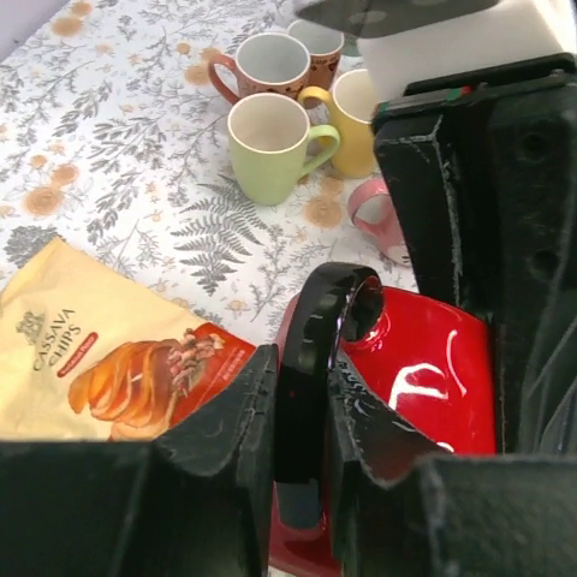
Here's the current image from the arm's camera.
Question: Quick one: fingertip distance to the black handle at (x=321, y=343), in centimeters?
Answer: 2.3 centimeters, roughly.

